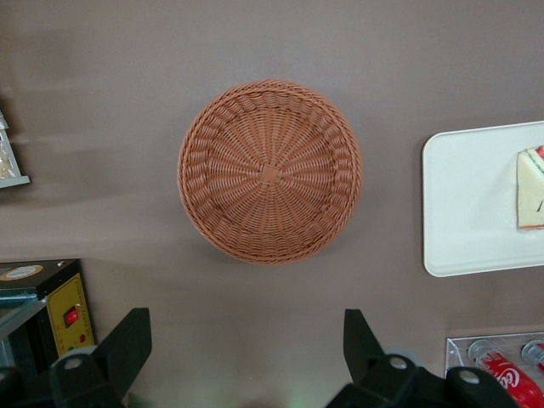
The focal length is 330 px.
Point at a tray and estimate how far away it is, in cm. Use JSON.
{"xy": [471, 234], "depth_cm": 60.1}
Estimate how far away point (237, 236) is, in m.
0.570
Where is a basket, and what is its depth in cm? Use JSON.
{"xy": [270, 161], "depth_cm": 56.0}
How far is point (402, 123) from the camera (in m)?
0.557
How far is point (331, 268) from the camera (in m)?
0.616
